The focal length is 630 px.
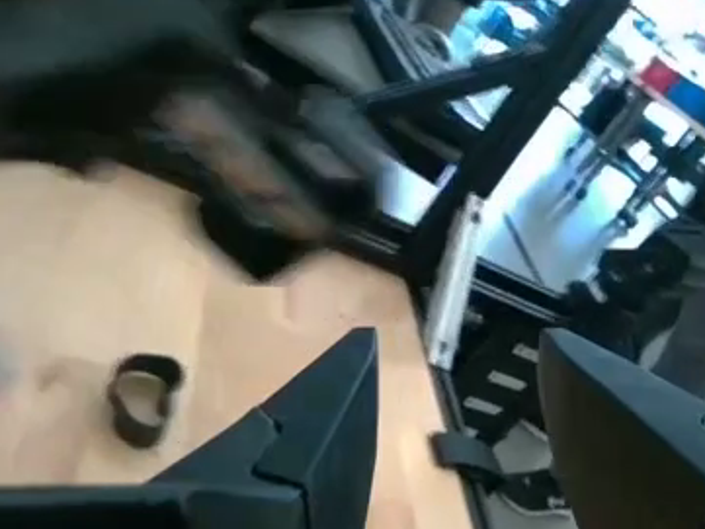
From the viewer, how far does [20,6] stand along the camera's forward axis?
0.117m

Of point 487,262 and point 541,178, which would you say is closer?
point 487,262

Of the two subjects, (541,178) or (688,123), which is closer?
(688,123)

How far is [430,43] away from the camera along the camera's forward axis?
1.029 m

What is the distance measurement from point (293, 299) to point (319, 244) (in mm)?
311

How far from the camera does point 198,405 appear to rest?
0.362 m

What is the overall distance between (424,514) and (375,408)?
317mm

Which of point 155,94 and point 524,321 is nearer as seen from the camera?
point 155,94

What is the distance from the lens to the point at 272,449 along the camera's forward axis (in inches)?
2.60

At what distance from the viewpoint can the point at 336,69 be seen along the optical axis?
2.508 feet

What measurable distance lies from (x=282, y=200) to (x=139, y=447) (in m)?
0.206

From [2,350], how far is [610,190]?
13.730 ft

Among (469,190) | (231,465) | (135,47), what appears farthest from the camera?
(469,190)

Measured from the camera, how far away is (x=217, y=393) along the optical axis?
0.374 m

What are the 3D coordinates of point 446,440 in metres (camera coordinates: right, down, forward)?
(0.065, 0.121, 0.437)

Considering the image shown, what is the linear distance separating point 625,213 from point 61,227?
392.8cm

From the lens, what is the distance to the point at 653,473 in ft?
0.219

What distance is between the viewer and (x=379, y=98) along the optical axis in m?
0.499

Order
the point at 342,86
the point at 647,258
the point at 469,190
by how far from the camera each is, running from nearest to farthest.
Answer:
the point at 469,190, the point at 647,258, the point at 342,86

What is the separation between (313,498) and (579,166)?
4.588 m

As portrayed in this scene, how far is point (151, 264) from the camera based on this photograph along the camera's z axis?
0.430 meters

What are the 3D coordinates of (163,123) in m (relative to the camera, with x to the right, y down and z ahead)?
(-0.044, -0.033, 0.149)

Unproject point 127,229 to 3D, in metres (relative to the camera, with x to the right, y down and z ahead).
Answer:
(-0.153, -0.025, 0.446)
